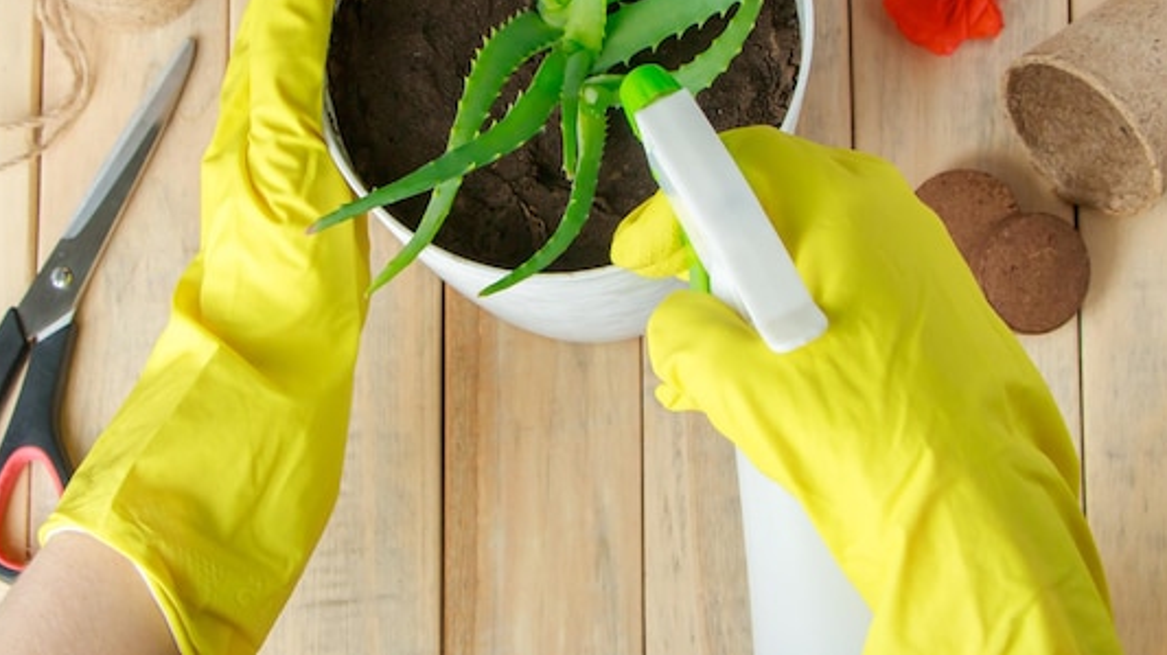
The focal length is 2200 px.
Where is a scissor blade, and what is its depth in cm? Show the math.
Position in the image: (104, 204)
Opposite edges: (29, 338), (193, 40)
Apparent size = √((193 − 29)² + (338 − 40)²) = 340 px
True size ≈ 11.9 cm
Depth = focal length × true size ÷ apparent size = 2200 × 11.9 ÷ 340 = 77.0 cm
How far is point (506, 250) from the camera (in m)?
0.662
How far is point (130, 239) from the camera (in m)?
0.783
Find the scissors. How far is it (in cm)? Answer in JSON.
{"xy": [3, 369], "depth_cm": 76.1}
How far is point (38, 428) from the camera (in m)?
0.758
